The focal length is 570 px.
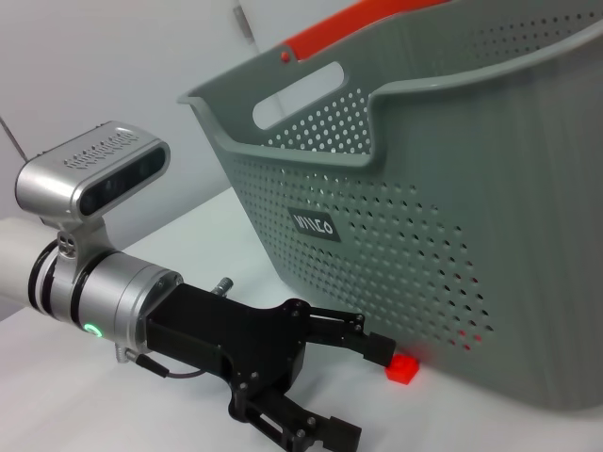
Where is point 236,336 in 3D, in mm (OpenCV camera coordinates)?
(-42, 64, 339)

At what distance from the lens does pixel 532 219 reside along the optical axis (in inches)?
9.50

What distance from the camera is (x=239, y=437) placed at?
0.387 m

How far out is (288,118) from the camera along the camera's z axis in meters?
0.539

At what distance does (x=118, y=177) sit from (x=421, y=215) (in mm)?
179

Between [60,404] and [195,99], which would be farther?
[60,404]

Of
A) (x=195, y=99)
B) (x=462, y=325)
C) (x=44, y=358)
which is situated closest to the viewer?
(x=462, y=325)

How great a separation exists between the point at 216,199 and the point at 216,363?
0.517 metres

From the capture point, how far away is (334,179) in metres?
0.326

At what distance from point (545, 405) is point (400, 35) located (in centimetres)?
37.2

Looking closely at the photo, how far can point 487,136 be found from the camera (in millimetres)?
228

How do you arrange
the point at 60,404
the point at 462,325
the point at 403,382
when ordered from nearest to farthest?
the point at 462,325, the point at 403,382, the point at 60,404

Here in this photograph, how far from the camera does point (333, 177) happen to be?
1.063 feet

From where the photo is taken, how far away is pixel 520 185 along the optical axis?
234 mm

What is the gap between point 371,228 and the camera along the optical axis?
1.061 feet

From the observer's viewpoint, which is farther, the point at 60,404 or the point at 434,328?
the point at 60,404

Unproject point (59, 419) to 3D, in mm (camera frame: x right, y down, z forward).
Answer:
(-210, 161, 488)

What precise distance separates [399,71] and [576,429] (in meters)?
0.379

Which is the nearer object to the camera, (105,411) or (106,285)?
(106,285)

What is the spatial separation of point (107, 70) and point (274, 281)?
43.1 centimetres

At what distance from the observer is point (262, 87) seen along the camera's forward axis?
52.1 cm

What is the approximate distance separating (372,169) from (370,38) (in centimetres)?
30.6

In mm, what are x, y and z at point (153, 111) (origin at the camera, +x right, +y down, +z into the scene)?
(-223, -170, 829)
